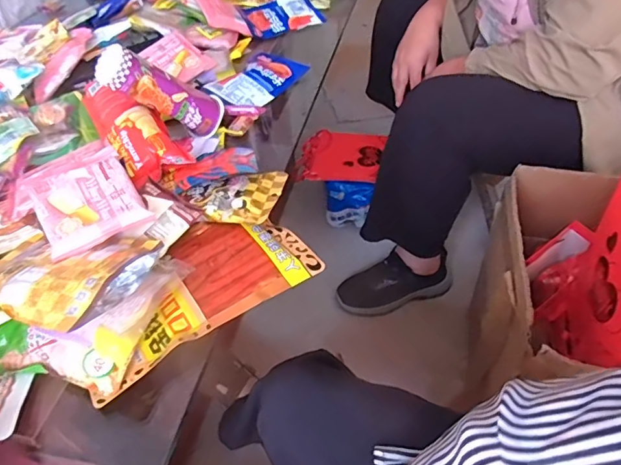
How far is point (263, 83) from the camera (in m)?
0.792
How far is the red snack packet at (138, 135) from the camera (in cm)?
62.3
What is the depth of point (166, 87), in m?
0.619
